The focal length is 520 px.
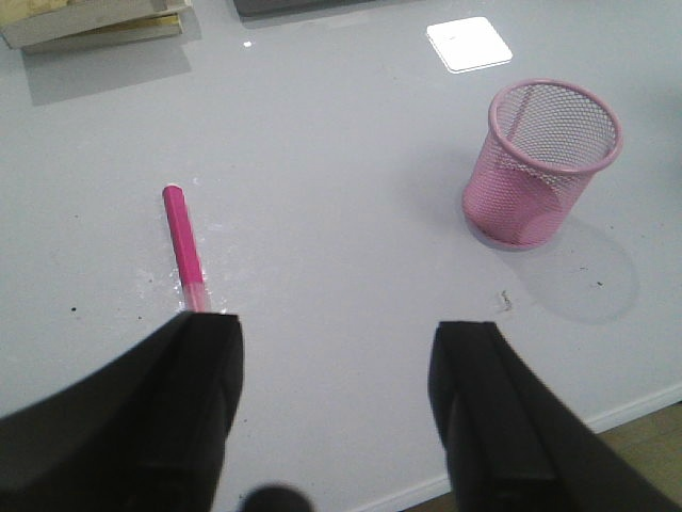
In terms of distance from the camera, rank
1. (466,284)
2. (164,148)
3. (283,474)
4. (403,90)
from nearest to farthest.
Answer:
1. (283,474)
2. (466,284)
3. (164,148)
4. (403,90)

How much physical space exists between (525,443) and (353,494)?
0.873 ft

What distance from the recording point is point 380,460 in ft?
1.06

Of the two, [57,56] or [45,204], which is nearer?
[45,204]

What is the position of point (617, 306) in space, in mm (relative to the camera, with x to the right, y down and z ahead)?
(203, 55, 388)

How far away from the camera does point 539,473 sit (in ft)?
0.24

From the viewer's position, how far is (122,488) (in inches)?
2.99

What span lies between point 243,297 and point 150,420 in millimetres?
303

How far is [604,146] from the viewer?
355mm

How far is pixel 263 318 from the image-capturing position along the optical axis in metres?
0.37

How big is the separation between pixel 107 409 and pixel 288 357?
0.944ft

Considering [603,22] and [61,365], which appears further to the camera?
[603,22]

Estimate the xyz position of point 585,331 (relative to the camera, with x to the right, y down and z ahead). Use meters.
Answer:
(0.174, 0.070, 0.376)

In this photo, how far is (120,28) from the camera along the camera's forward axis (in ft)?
1.71

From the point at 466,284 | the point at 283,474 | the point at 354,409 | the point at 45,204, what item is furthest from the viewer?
the point at 45,204

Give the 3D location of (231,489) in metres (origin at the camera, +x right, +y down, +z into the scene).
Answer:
(-0.065, 0.152, 0.313)

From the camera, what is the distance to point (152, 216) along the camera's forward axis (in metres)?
0.42

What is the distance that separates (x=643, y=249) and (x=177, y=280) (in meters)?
0.36

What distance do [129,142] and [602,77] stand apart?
46.0 cm

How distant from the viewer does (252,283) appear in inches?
15.30

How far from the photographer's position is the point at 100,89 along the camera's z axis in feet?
1.64

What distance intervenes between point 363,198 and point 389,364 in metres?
0.14
